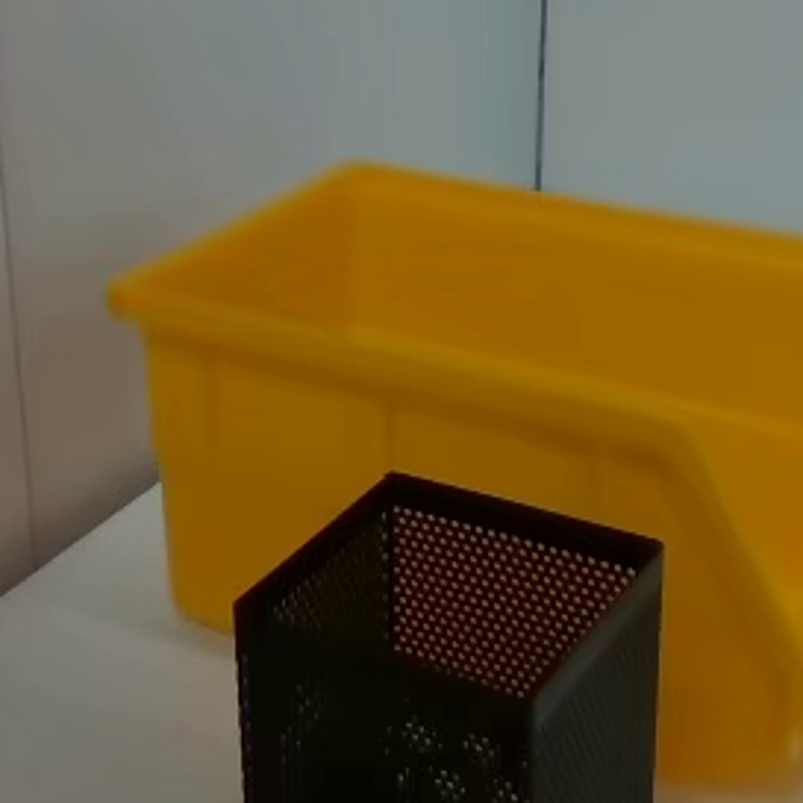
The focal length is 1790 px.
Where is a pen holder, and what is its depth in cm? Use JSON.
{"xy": [451, 772], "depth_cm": 36.4}
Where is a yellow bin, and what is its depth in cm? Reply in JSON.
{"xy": [563, 389], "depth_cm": 45.2}
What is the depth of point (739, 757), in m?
0.470
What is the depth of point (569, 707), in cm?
36.5
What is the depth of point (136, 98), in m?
0.629
